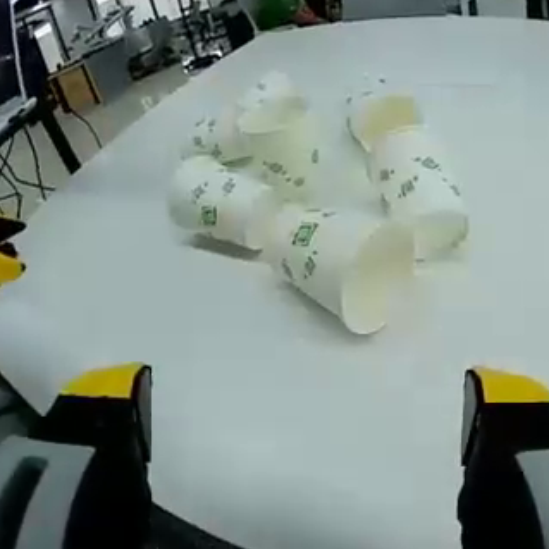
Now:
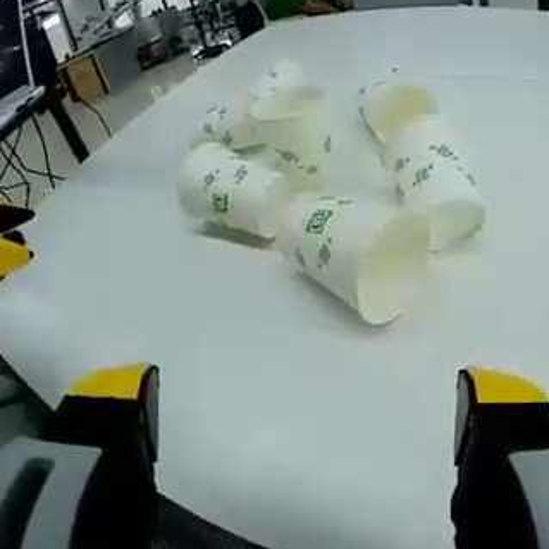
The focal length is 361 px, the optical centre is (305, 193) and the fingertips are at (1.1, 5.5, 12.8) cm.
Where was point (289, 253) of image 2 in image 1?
[276, 265]
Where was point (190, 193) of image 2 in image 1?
[179, 205]
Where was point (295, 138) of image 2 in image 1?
[282, 150]
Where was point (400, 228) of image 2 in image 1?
[384, 237]
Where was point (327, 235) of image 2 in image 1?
[313, 248]
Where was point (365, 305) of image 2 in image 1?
[350, 316]
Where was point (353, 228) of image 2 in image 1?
[338, 239]
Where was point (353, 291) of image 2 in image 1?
[338, 302]
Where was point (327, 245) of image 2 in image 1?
[313, 257]
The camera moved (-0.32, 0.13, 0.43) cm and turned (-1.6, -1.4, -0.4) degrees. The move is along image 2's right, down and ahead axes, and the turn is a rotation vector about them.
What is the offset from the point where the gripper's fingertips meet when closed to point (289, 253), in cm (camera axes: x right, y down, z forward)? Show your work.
Same point in image 1: (276, 265)
Lens distortion: small
With the camera's turn undone = (276, 265) rotated by (1.6, 1.4, 0.4) degrees = (285, 254)
Disparity in x = 285 - 289 = -4 px, too small to triangulate
Depth by eye ~ 24.5 cm
Right of the camera = (x - centre x) * depth / focal length = (289 - 305) * 24.5 / 361 = -1.1 cm
Down from the camera = (y - centre y) * depth / focal length = (253 - 193) * 24.5 / 361 = 4.1 cm
From the fingertips = (right, down, depth) - fingertips = (-1.1, 4.1, 24.5) - (1.1, 5.5, 12.8) = (-2.2, -1.4, 11.7) cm
Between the fingers? no
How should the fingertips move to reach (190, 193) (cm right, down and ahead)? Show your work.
Same point in image 1: (179, 205)
Lens distortion: small
With the camera's turn undone = (179, 205) rotated by (1.6, 1.4, 0.4) degrees = (189, 194)
Disparity in x = 189 - 190 = -1 px, too small to triangulate
Depth by eye ~ 30.1 cm
Right of the camera ~ -10.0 cm
Down from the camera ~ 0.0 cm
From the fingertips = (right, down, depth) - fingertips = (-10.0, 0.0, 30.1) - (1.1, 5.5, 12.8) = (-11.1, -5.5, 17.3) cm
Between the fingers? no
